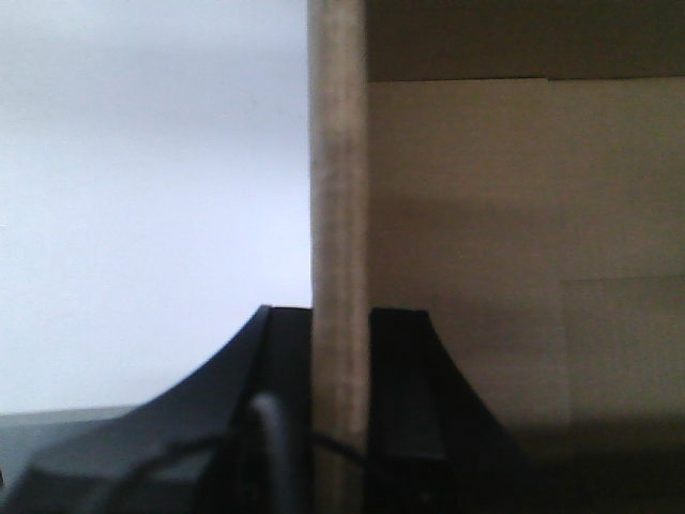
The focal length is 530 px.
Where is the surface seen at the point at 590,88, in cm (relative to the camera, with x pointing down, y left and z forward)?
(-9.2, -16.6, 34.1)

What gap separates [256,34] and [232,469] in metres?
0.514

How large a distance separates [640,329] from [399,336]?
27.3 cm

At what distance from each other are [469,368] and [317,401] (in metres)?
0.241

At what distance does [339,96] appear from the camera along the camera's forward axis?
80 mm

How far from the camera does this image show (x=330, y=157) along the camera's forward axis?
8.0 centimetres

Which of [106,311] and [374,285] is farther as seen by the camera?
[106,311]

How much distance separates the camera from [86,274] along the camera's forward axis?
416 millimetres

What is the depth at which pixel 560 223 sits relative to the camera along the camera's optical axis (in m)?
0.311

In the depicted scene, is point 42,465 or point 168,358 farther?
point 168,358

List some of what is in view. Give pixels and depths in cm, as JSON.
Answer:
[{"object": "box", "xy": [340, 161], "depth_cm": 7.9}]

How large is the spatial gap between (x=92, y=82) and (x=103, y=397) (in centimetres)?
27.5

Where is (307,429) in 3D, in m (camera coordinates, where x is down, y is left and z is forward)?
(0.030, 0.003, 0.082)

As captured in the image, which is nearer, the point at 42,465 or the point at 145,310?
the point at 42,465

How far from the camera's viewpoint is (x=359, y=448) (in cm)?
7.7

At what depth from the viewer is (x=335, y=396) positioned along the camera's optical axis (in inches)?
3.10

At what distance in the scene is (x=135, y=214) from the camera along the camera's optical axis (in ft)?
1.442

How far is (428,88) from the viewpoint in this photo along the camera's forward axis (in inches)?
12.81
